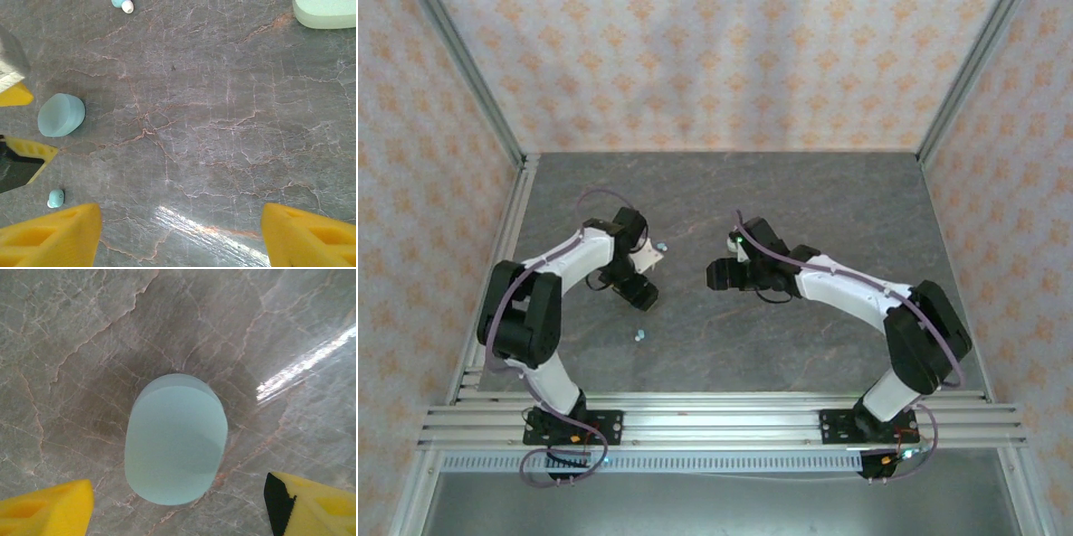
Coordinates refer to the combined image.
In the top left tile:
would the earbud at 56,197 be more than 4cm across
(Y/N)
N
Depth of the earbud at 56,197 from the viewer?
25.6cm
